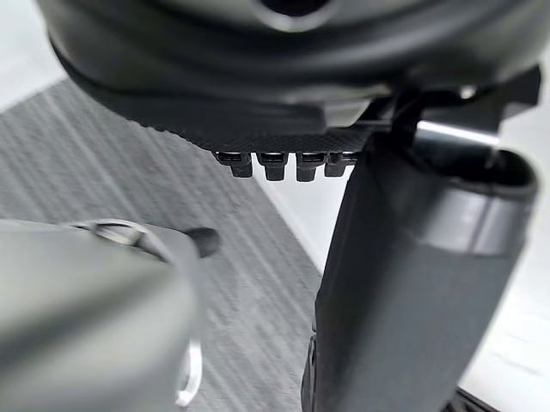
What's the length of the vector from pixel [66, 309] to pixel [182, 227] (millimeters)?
Roughly 469 millimeters
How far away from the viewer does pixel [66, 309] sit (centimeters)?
Roughly 14.1 centimeters
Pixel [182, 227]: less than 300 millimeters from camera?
Nope
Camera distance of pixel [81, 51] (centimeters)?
Roughly 4.6 centimeters
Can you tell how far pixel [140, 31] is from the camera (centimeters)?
Roughly 4.0 centimeters
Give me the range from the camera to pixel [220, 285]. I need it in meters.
Roughly 0.606 meters
